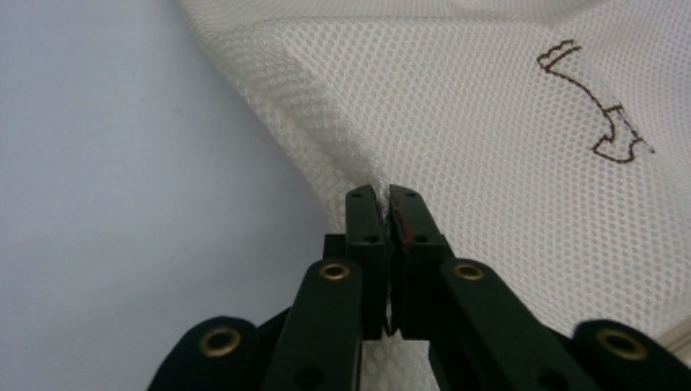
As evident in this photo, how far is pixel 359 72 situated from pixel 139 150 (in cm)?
11.3

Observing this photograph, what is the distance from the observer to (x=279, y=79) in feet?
0.476

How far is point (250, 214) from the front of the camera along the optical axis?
0.526 feet

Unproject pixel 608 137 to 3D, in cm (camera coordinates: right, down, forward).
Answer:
(15.1, -3.4, 20.2)

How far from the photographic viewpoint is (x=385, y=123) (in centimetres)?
17.7

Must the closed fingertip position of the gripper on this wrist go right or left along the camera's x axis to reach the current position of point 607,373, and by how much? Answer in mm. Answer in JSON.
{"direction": "right", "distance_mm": 30}

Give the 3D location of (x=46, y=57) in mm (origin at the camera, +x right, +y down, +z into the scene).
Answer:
(-159, -73, 186)

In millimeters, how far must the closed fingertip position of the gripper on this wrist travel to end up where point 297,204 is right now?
62

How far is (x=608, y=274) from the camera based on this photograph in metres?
0.171

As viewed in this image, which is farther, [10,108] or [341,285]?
[10,108]

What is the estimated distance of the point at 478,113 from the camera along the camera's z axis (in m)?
0.197

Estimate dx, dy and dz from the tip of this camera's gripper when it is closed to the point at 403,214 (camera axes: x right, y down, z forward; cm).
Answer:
(0.6, -0.3, -2.0)

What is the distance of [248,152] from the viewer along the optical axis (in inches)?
6.93

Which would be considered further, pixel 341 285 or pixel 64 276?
pixel 64 276

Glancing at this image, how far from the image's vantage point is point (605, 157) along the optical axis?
0.197 meters

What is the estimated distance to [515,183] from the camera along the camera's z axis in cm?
18.6

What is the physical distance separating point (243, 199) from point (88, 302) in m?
0.071

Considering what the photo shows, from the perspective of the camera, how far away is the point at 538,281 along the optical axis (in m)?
0.166

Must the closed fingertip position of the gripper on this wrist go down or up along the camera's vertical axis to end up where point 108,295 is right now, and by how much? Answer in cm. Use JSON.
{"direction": "down", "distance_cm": 3.1}

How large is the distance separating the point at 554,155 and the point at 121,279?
0.221 metres

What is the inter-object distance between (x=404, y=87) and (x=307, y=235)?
9.3 cm

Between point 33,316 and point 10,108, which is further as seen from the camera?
point 10,108

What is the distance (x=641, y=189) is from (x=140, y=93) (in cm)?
27.2

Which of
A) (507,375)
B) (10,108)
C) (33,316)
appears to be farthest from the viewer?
(10,108)

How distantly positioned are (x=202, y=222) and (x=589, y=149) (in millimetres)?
208

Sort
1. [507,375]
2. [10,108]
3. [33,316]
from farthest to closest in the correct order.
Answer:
1. [10,108]
2. [33,316]
3. [507,375]

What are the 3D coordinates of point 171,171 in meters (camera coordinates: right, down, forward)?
(-0.081, -0.011, 0.165)
